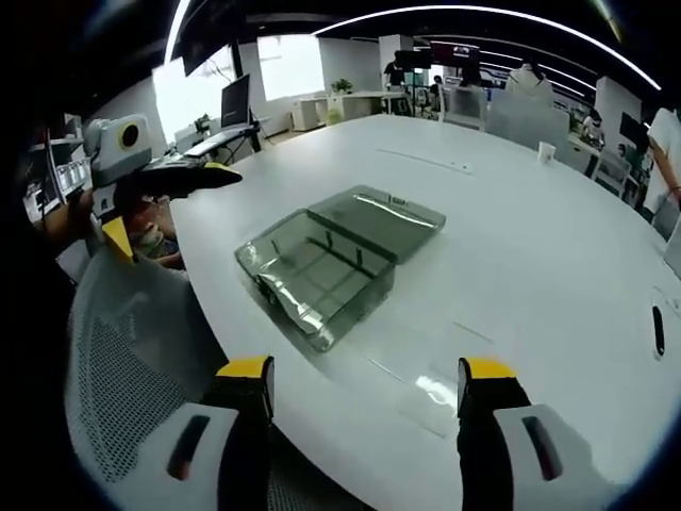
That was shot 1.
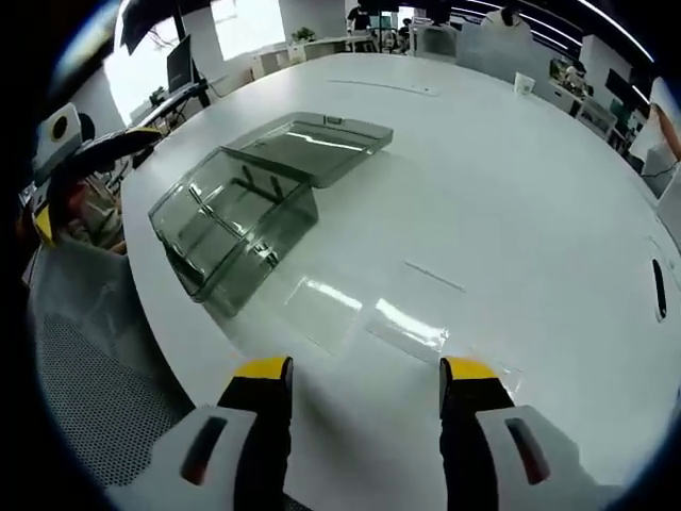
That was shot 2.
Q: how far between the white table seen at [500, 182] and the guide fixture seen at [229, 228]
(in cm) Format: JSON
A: {"result_cm": 29.1}
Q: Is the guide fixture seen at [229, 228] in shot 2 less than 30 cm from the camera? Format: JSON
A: {"result": true}
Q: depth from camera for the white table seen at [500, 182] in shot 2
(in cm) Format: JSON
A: {"result_cm": 20.4}
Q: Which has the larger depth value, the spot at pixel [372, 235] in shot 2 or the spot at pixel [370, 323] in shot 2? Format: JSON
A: {"result": "spot at pixel [372, 235] in shot 2"}
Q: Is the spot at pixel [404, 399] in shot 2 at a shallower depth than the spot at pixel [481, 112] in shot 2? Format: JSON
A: {"result": true}
